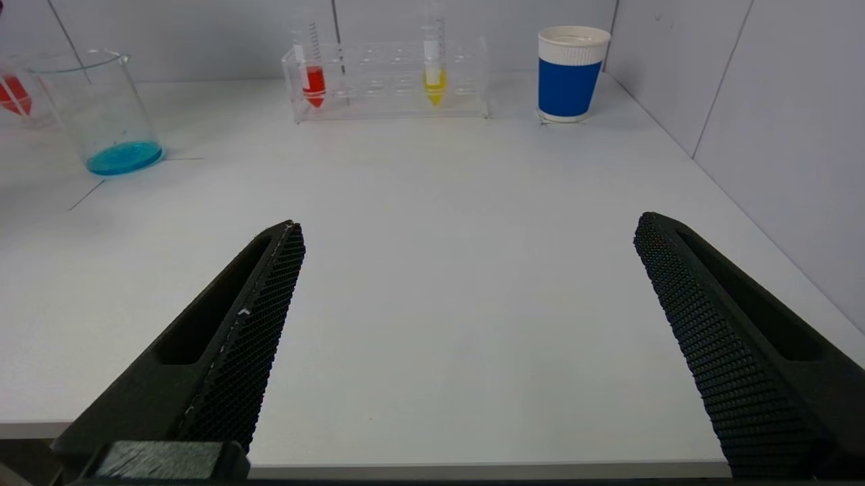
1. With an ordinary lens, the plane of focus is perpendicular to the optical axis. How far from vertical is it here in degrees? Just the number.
38
